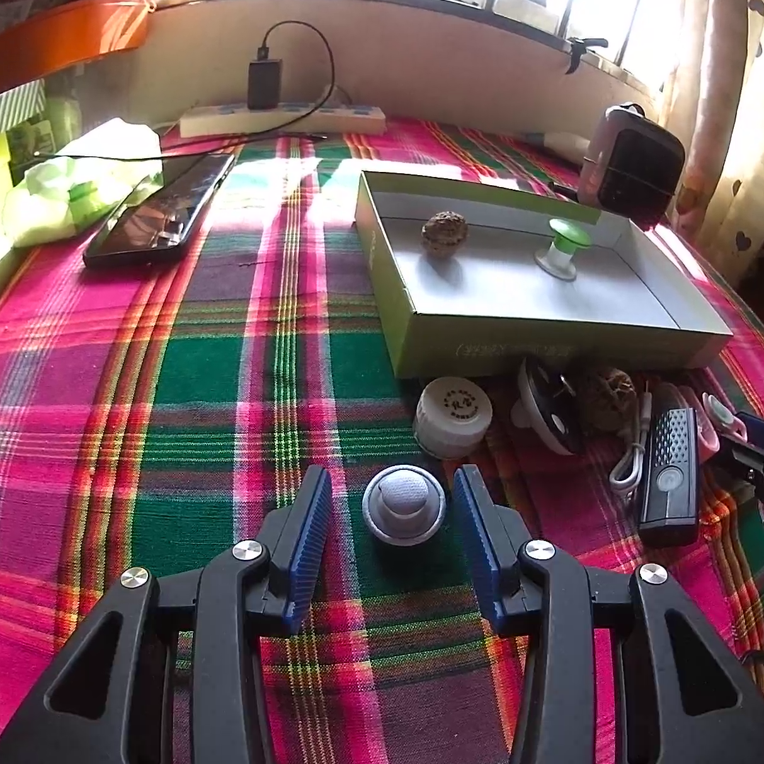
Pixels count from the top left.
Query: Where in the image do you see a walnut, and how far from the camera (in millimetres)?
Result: (x=444, y=233), 209 mm
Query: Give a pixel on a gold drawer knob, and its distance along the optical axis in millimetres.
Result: Not visible
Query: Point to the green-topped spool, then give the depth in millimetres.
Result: (x=564, y=244), 232 mm
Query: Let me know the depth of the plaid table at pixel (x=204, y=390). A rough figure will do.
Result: About 145 mm
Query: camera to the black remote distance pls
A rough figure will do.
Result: About 130 mm
